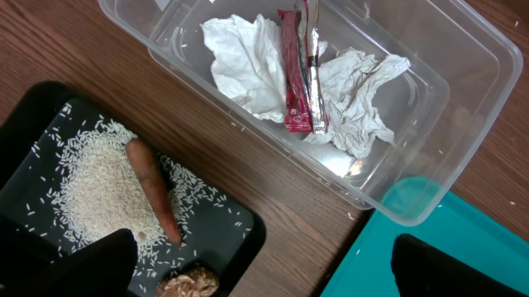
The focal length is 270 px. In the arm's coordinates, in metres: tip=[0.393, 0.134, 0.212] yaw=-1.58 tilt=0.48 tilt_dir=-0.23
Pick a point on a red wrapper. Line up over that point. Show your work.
Red wrapper: pixel (295, 82)
Going straight down, the gripper lands at: (243, 180)
Error right in the image ≈ 0.047 m
Error up in the image ≈ 0.100 m
Image right, in the arm's axes = (cos(yaw), sin(yaw)) = (cos(-1.58), sin(-1.58)) = (-0.009, -1.000)
Image up, in the arm's axes = (-sin(yaw), cos(yaw)) = (1.000, -0.009)
Move = error right * image right + error up * image up = 0.047 * (-0.009, -1.000) + 0.100 * (1.000, -0.009) = (0.100, -0.048) m
Target = tip + move = (0.393, 0.134) + (0.100, -0.048) = (0.493, 0.086) m
Length of the move = sqrt(0.100^2 + (-0.048)^2) = 0.111 m
Lined up before the move (within 0.02 m)? 0.111 >= 0.02, so no
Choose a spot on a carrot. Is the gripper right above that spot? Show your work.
Carrot: pixel (153, 190)
Going straight down, the gripper lands at: (243, 180)
Error right in the image ≈ -0.095 m
Error up in the image ≈ -0.009 m
Image right, in the arm's axes = (cos(yaw), sin(yaw)) = (cos(-1.58), sin(-1.58)) = (-0.009, -1.000)
Image up, in the arm's axes = (-sin(yaw), cos(yaw)) = (1.000, -0.009)
Move = error right * image right + error up * image up = -0.095 * (-0.009, -1.000) + (-0.009) * (1.000, -0.009) = (-0.008, 0.095) m
Target = tip + move = (0.393, 0.134) + (-0.008, 0.095) = (0.385, 0.229) m
Length of the move = sqrt((-0.008)^2 + 0.095^2) = 0.095 m
Lined up (within 0.02 m)? 0.095 >= 0.02, so no
